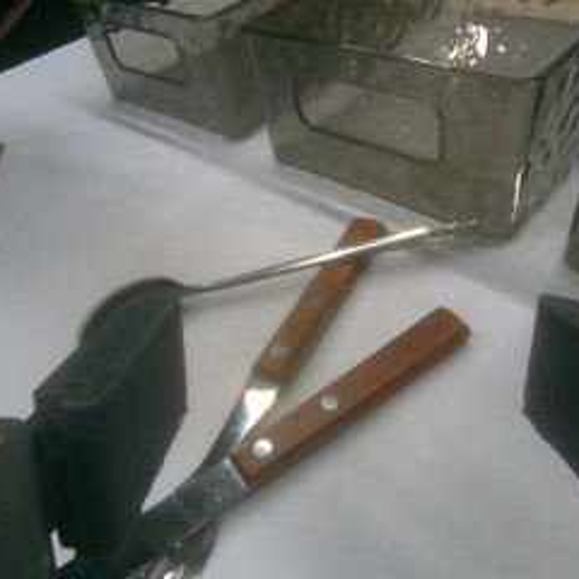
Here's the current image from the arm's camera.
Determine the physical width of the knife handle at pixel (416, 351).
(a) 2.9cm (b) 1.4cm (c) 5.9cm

b

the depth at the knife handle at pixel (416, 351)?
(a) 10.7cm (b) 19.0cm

b

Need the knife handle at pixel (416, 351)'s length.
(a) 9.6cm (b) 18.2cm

a

